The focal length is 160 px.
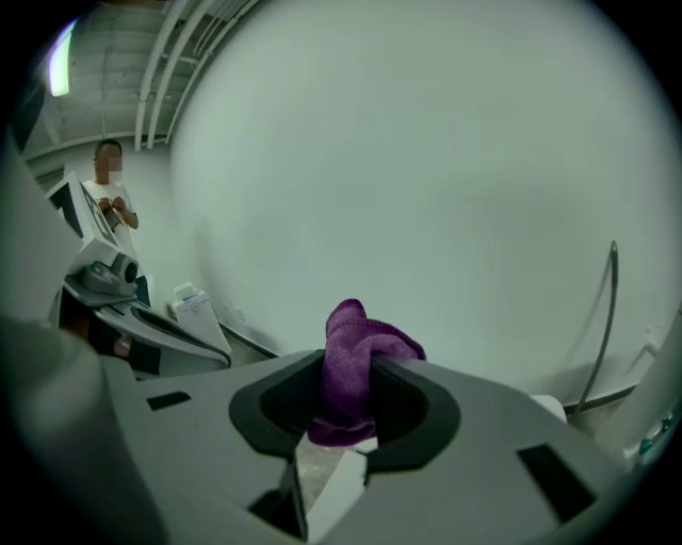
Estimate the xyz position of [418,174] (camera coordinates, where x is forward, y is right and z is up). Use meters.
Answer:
(0.344, 0.189, 0.250)

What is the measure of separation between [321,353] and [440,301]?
1.409 ft

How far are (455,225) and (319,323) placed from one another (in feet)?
2.009

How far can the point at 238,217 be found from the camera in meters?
0.738

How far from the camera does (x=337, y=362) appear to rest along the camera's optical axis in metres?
0.097

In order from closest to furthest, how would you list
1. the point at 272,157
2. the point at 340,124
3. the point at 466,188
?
the point at 466,188, the point at 340,124, the point at 272,157

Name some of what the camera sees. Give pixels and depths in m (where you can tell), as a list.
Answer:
- cloth [348, 376]: 0.094 m
- person [110, 194]

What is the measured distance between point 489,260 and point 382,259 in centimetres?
29.1

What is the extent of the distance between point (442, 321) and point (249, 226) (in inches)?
35.03

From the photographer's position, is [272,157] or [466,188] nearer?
[466,188]

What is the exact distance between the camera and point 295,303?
71.4cm

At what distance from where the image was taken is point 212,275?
44.24 inches

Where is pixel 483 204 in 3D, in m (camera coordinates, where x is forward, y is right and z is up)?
(0.293, 0.334, 0.164)

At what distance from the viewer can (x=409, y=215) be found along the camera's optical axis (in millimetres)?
390

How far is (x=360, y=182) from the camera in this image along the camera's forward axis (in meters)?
0.422

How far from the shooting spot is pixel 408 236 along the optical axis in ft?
1.340

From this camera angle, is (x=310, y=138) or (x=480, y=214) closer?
(x=480, y=214)

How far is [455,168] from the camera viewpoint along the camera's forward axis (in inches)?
11.73
